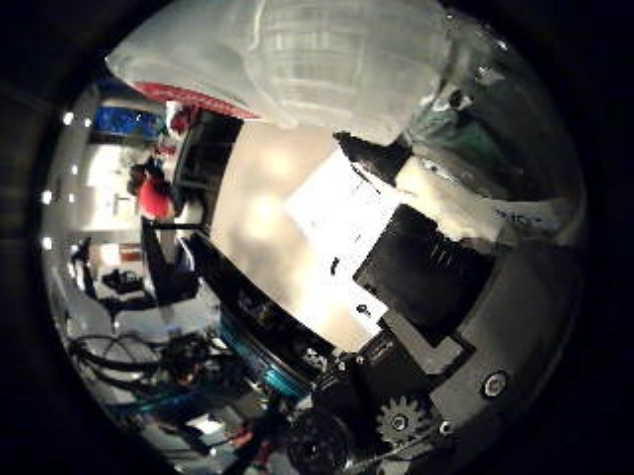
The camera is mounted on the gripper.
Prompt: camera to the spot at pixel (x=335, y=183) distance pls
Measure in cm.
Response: 25.6 centimeters.

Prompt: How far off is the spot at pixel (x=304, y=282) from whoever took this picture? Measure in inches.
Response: 11.9 inches.

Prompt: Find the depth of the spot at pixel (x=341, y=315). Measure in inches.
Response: 10.5 inches.

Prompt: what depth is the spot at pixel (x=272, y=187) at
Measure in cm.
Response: 33.4 centimeters.

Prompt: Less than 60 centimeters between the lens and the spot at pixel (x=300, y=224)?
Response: Yes.

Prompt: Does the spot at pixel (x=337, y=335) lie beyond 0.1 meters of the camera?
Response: Yes.

